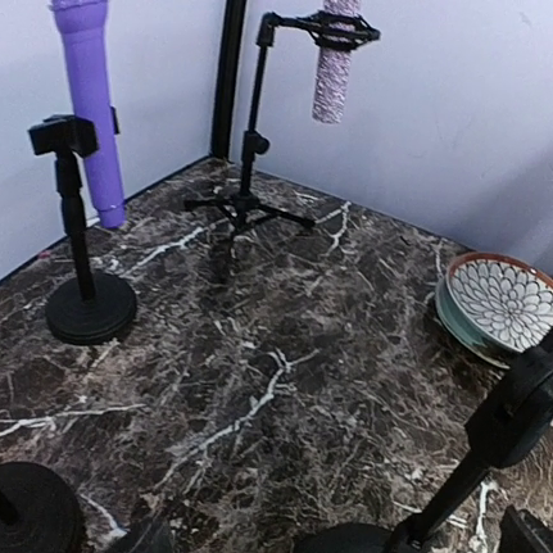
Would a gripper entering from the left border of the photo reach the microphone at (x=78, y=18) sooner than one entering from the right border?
Yes
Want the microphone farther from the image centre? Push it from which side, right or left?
Right
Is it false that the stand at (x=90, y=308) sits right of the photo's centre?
Yes
